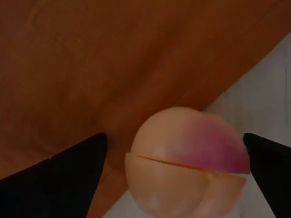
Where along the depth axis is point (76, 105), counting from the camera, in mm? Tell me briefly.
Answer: Measured from the camera, point (76, 105) is 103 millimetres away.
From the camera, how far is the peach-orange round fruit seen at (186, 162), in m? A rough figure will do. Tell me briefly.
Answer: The peach-orange round fruit seen at (186, 162) sits 0.07 metres from the camera.
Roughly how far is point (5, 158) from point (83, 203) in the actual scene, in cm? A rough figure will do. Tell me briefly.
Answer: The estimated distance from point (83, 203) to point (5, 158) is 6 centimetres.
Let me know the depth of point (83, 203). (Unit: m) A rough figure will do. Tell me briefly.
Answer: The distance from the camera to point (83, 203) is 0.08 metres.
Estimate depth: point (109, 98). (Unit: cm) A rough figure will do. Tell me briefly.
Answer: The estimated depth of point (109, 98) from the camera is 10 centimetres.
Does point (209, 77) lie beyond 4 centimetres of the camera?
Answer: Yes.
